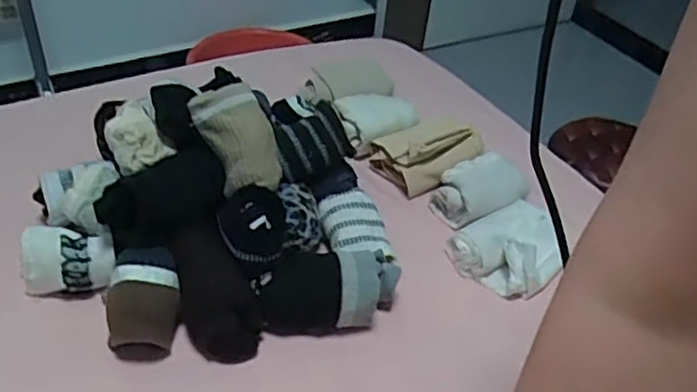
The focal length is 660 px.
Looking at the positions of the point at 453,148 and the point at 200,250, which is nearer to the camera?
the point at 200,250

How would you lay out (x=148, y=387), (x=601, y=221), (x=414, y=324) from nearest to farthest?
(x=601, y=221)
(x=148, y=387)
(x=414, y=324)

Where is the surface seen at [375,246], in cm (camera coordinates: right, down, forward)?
(2.4, 4.5, 60.1)

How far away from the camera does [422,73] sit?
0.956m

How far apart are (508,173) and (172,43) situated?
4.493 feet

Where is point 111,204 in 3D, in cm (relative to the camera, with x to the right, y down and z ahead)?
(-19.2, 0.7, 53.8)

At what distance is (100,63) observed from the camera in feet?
5.945

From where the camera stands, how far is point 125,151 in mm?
611

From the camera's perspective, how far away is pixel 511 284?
60.3cm

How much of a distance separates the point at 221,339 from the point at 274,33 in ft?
4.963

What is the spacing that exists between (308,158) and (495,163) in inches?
8.12

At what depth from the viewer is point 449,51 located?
6.736ft

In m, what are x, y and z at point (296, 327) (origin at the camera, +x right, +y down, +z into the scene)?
(-0.044, 0.112, 0.565)

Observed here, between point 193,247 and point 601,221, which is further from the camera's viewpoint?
point 193,247

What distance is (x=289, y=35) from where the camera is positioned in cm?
192.8

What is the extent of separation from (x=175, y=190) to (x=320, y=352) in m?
0.187

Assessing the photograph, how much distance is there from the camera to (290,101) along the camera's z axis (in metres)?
0.701

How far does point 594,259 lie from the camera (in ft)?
0.930

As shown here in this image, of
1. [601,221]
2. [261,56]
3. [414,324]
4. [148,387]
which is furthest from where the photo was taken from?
[261,56]

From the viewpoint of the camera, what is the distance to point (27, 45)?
168.6cm

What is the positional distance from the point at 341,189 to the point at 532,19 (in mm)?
1774

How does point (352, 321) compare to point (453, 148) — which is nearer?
point (352, 321)

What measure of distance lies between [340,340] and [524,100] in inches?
73.85
